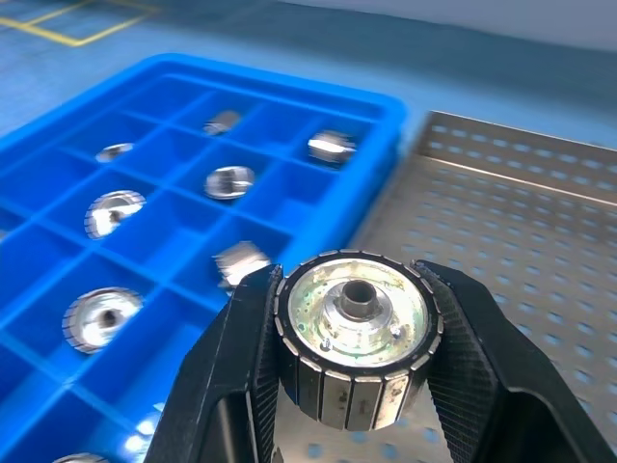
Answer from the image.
Could you tell me the width of the metal roller seen at x=359, y=322? Answer in millimetres. Leave out the unit.
=> 30
How far off is the metal roller seen at x=359, y=322 from whoever took this picture? Answer in millimetres. Leave out the unit.
=> 74
